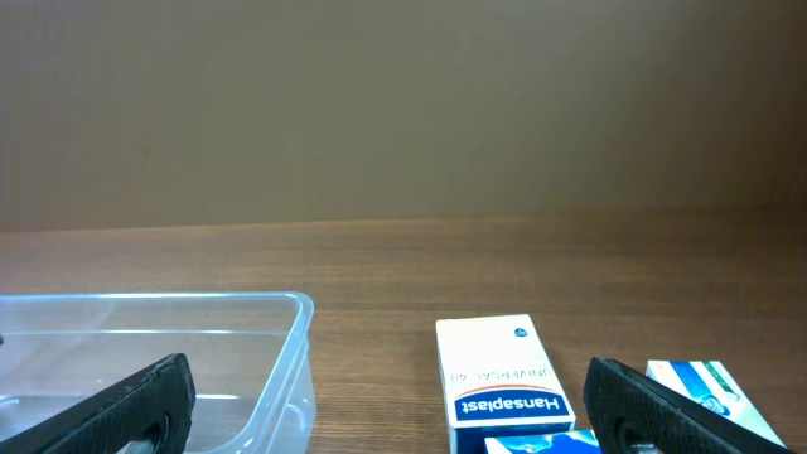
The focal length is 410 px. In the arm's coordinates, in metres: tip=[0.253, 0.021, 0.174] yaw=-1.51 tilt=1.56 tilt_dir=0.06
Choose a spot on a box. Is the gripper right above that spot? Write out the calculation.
Box: pixel (502, 391)
Going straight down, the gripper lands: below the picture
Gap right in the picture ≈ 0.060 m
Gap up in the picture ≈ 0.134 m
Picture right, in the arm's axes = (cos(yaw), sin(yaw)) = (cos(-1.51), sin(-1.51)) = (0.061, -0.998)
Picture up, in the arm's axes = (-sin(yaw), cos(yaw)) = (0.998, 0.061)
Move = gap right × picture right + gap up × picture up = 0.060 × (0.061, -0.998) + 0.134 × (0.998, 0.061) = (0.137, -0.052) m
Goal = tip + move = (0.253, 0.021) + (0.137, -0.052) = (0.390, -0.031) m
Length of the move = √(0.137² + (-0.052)²) = 0.147 m
Lined up (within 0.02 m)? 0.147 ≥ 0.02, so no
